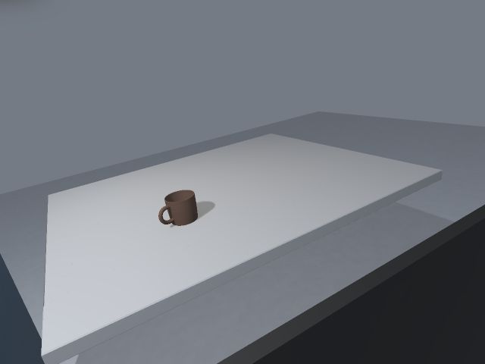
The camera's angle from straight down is 69 deg.
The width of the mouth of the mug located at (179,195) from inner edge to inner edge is 3 in.
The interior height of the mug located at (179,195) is 2 in.
